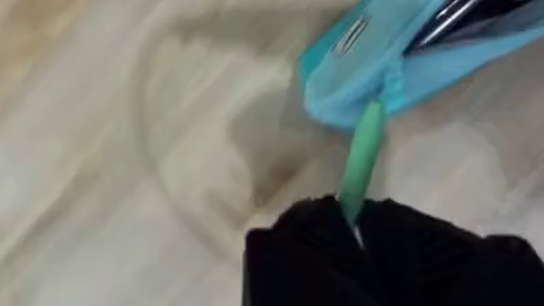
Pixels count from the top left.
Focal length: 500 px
Q: What is the distance between the camera and the point at column 312, row 0?
1: 41.6 cm
2: 74.3 cm
A: 1: 41.6 cm
Q: Work out how far the point at column 205, row 0 is from the camera's viewpoint.
1: 19.6 cm
2: 41.7 cm
3: 88.7 cm
4: 9.2 cm
A: 2: 41.7 cm
Q: Say the depth of the point at column 105, row 273.
1: 44.6 cm
2: 95.4 cm
3: 20.9 cm
A: 1: 44.6 cm
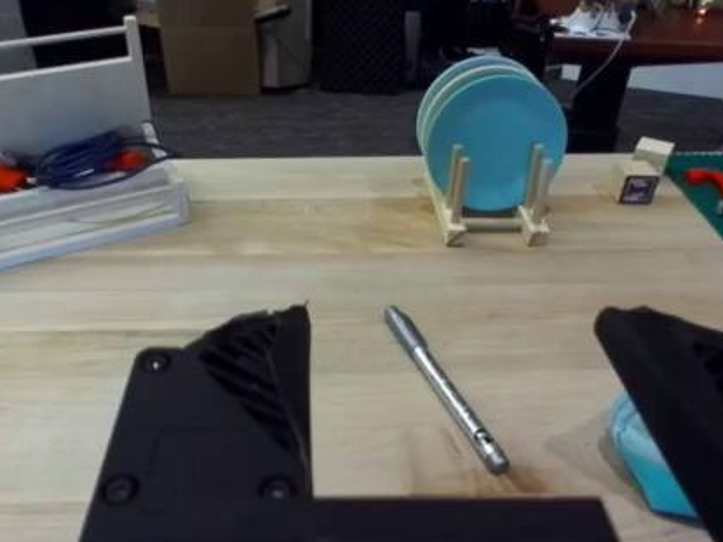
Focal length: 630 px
Q: What is the distance between the camera and the point at column 570, row 218?
1: 57.4 cm
2: 40.3 cm
A: 1: 57.4 cm
Q: Work out how far the point at column 655, row 82 is from the camera's viewpoint.
1: 461.6 cm
2: 166.6 cm
3: 328.7 cm
4: 234.0 cm
A: 3: 328.7 cm
Q: Say the depth of the point at column 722, row 131.
1: 81.9 cm
2: 292.1 cm
3: 154.7 cm
4: 551.5 cm
A: 2: 292.1 cm
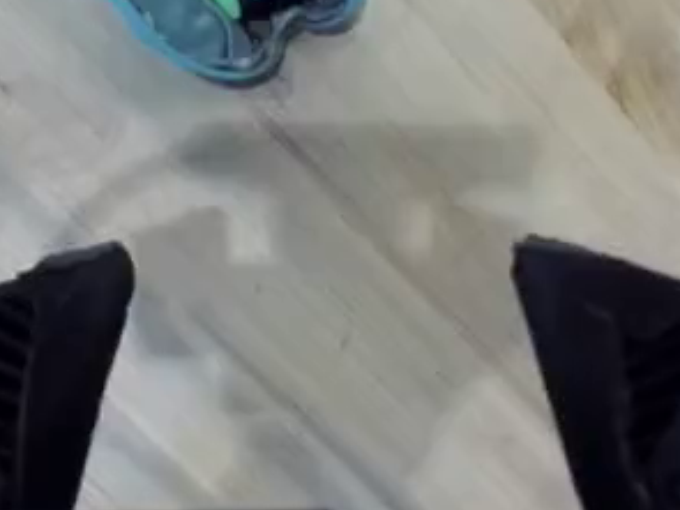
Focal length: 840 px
Q: What is the distance between the camera and the point at column 425, row 178?
1: 24.9 cm
2: 41.5 cm
A: 2: 41.5 cm
Q: Work out how far the point at column 286, row 291 is from the camera's viewpoint.
1: 89.8 cm
2: 41.5 cm
3: 194.3 cm
A: 2: 41.5 cm
Q: Say the depth of the point at column 409, row 33.
1: 40.0 cm
2: 22.0 cm
3: 12.1 cm
A: 1: 40.0 cm
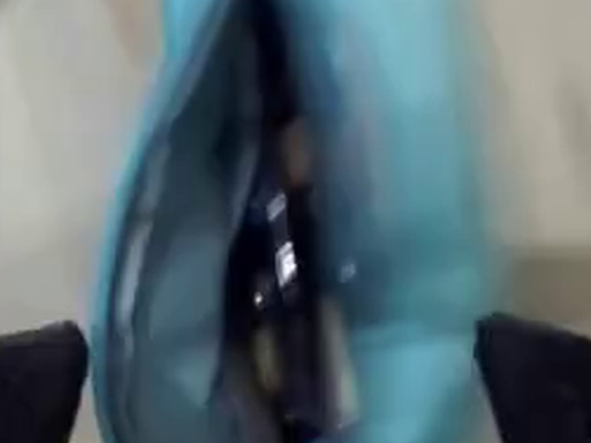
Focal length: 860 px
Q: What is the distance between the camera and the point at column 425, row 217?
1: 24.1 cm
2: 38.9 cm
3: 62.9 cm
4: 14.9 cm
A: 1: 24.1 cm
Q: Work out how far the point at column 585, row 217 is from the camera's viewpoint.
1: 27.4 cm
2: 49.0 cm
A: 1: 27.4 cm
Q: Say the depth of the point at column 135, row 5.
1: 30.7 cm
2: 20.5 cm
3: 45.9 cm
A: 1: 30.7 cm
